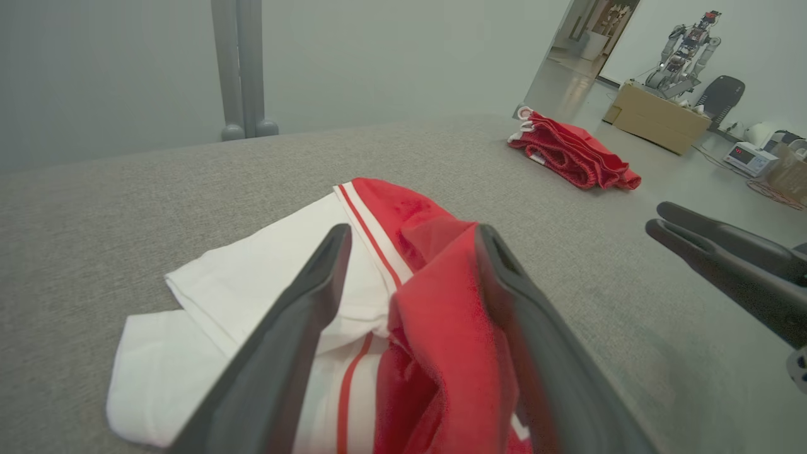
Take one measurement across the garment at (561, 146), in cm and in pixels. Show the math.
Physical size ≈ 18.5 cm
Endpoints: (523, 123), (632, 189)
Size in pixels = √((632 − 523)² + (189 − 123)²) = 127 px
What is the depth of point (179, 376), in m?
0.134
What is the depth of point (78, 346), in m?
0.133
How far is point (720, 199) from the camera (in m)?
1.651
